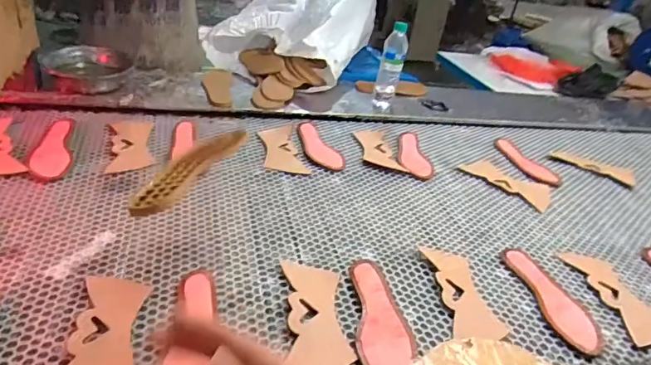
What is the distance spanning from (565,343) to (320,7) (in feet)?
3.543

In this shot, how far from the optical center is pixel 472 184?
102.8cm

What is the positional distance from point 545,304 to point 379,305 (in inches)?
10.75

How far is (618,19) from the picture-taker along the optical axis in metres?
1.988

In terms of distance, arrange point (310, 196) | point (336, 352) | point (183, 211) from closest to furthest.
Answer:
point (336, 352) < point (183, 211) < point (310, 196)

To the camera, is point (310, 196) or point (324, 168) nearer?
point (310, 196)

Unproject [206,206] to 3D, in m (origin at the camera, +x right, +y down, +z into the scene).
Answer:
(-0.213, 0.042, 0.830)

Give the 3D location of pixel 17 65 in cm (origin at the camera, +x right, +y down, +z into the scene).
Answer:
(-56.3, -21.5, 85.0)

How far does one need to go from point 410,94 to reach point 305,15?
380 millimetres

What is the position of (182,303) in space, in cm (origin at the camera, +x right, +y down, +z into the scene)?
(-19.5, 16.5, 63.4)

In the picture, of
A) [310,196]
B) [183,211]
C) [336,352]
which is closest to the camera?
[336,352]

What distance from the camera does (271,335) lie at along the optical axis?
1.999 feet

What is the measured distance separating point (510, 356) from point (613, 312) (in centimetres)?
33.1

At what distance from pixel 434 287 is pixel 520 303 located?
13.6 centimetres

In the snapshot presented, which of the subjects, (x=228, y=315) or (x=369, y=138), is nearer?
(x=228, y=315)

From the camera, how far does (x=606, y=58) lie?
1.978 metres

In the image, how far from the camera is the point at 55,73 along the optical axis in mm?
1032

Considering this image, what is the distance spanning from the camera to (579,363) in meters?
0.645

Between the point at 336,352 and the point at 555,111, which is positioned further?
the point at 555,111

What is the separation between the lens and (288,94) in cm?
119.5

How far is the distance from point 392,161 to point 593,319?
0.499 metres

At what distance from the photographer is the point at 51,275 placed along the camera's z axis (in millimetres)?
648

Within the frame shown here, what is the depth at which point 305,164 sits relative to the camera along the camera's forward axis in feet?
3.254
